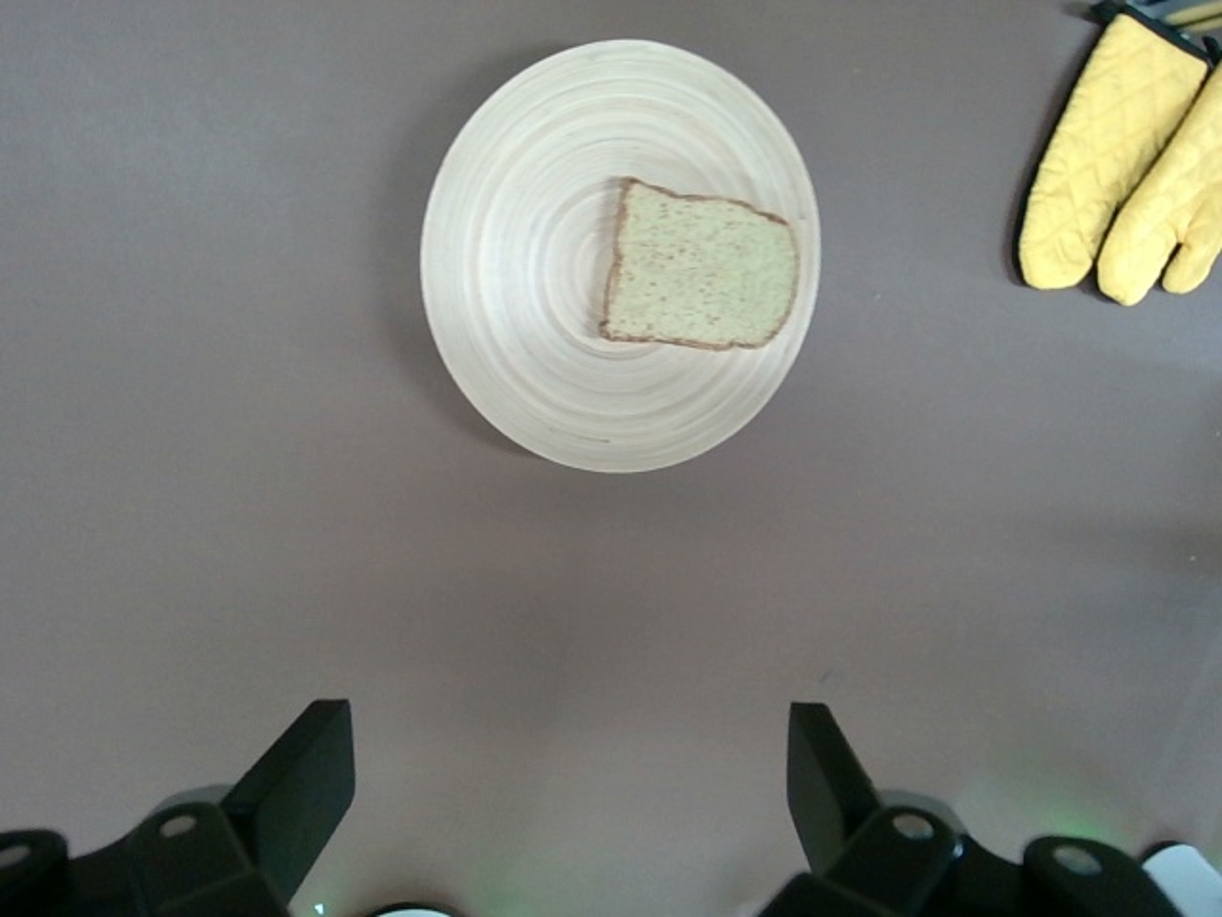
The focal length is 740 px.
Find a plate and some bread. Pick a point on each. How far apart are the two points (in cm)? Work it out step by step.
Plate: pixel (520, 218), depth ≈ 52.8 cm
Bread: pixel (701, 276), depth ≈ 55.9 cm
Offset in the image plane ≈ 13.7 cm
Depth offset = 55.9 − 52.8 = 3.1 cm
Distance = √(offset in the image plane² + depth offset²) = √(13.7² + 3.1²) = 14.0 cm
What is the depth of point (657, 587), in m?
0.67
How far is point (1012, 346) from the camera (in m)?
0.71
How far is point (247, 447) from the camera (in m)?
0.53
